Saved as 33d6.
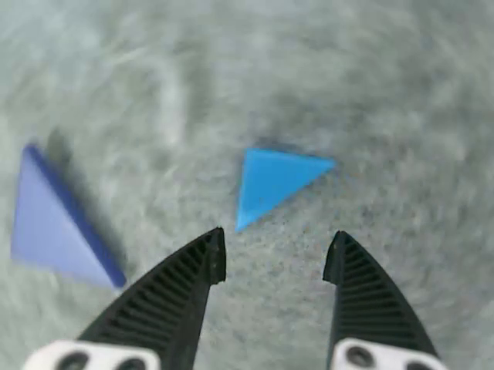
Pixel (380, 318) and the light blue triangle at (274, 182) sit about 7.2 centimetres from each other.
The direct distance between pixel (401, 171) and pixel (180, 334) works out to 11.5 centimetres.
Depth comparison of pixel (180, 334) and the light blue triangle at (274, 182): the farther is the light blue triangle at (274, 182).
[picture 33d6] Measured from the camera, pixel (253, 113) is 14.8 centimetres away.
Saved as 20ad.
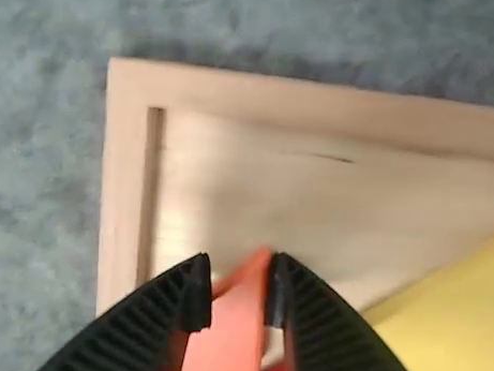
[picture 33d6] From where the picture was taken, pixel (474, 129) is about 14.7 centimetres away.
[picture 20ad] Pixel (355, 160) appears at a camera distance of 12.7 centimetres.
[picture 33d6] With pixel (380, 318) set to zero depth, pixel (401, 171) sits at 6.5 centimetres.
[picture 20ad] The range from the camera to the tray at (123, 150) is 13.1 centimetres.
